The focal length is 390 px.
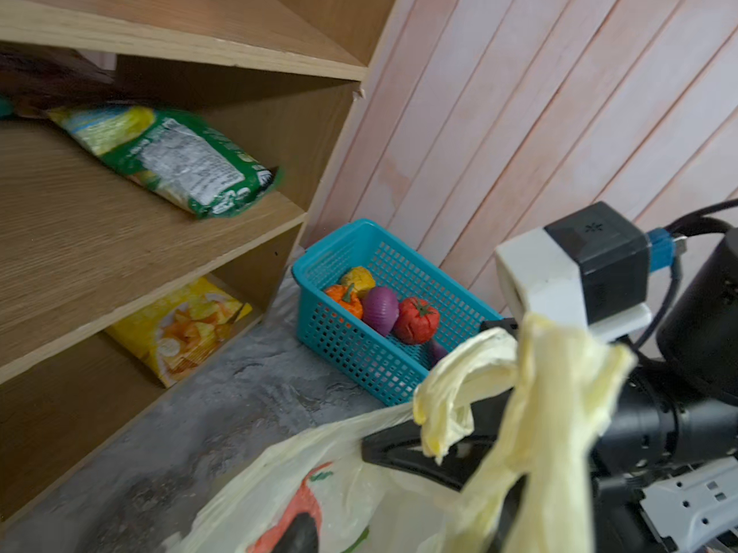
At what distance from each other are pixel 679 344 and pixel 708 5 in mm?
539

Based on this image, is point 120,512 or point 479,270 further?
point 479,270

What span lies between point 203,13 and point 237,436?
341 mm

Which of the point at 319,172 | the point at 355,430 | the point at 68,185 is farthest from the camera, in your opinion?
the point at 319,172

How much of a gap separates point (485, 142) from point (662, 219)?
0.292 metres

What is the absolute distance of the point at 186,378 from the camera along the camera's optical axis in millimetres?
409

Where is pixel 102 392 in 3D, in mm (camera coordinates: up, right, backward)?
(-98, -235, -355)

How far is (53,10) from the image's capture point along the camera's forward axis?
134 mm

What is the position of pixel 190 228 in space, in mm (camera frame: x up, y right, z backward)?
(35, -145, -331)

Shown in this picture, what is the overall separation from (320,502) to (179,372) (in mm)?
254

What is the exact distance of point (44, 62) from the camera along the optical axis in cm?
35.1

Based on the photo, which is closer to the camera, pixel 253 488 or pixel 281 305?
pixel 253 488

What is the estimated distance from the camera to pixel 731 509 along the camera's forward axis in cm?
32.8

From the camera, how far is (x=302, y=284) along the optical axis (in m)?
0.460

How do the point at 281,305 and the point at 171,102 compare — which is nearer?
the point at 171,102

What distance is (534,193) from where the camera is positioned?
0.621 meters

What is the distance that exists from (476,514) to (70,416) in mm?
371

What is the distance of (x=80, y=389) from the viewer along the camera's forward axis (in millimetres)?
349

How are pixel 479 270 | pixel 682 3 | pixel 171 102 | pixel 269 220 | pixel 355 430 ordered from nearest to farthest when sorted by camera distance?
pixel 355 430 → pixel 269 220 → pixel 171 102 → pixel 682 3 → pixel 479 270

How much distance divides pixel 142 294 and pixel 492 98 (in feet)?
1.801

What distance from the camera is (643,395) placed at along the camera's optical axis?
7.21 inches

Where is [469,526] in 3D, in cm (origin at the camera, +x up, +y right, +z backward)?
(-5.4, 2.3, -8.3)

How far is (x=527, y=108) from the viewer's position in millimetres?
588
